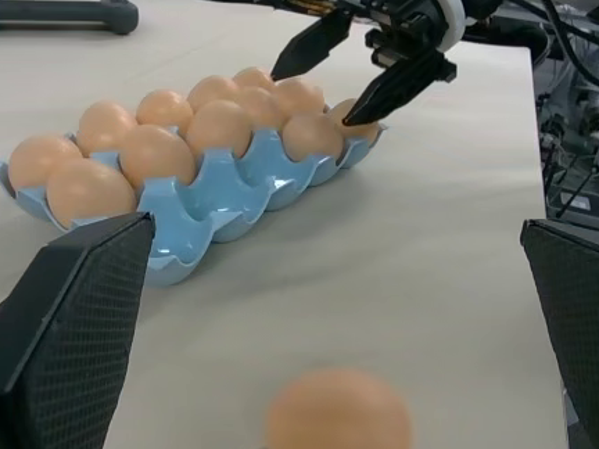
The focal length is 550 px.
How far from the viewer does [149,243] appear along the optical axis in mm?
101

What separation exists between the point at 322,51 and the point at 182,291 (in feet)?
0.72

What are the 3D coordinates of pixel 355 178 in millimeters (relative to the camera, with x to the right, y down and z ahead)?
(39, -33, 389)

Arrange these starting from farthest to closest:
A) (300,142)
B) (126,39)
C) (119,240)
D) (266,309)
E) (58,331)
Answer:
1. (126,39)
2. (300,142)
3. (266,309)
4. (119,240)
5. (58,331)

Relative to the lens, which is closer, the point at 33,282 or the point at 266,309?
the point at 33,282

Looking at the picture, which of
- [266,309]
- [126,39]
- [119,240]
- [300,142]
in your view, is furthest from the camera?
[126,39]

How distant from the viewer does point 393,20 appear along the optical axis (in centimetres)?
33.8

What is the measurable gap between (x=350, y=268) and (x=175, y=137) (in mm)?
121

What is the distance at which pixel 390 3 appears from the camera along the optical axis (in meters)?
0.34

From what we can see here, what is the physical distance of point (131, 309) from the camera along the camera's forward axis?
0.299 feet

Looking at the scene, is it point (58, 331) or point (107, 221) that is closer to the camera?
point (58, 331)

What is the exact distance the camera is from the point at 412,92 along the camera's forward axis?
35.6 centimetres

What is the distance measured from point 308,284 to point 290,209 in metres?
0.08

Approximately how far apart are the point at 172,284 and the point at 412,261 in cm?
13.1

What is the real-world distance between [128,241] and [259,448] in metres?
0.13

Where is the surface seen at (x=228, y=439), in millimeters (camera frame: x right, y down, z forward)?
(-26, 78, 198)

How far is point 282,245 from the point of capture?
312mm

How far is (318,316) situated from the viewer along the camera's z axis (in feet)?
0.86

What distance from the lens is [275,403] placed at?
18.8 cm

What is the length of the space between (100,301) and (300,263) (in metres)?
0.22

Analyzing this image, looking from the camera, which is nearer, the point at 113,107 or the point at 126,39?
the point at 113,107

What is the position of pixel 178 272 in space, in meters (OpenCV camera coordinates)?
(-0.059, 0.023, 0.266)

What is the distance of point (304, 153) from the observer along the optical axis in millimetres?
345
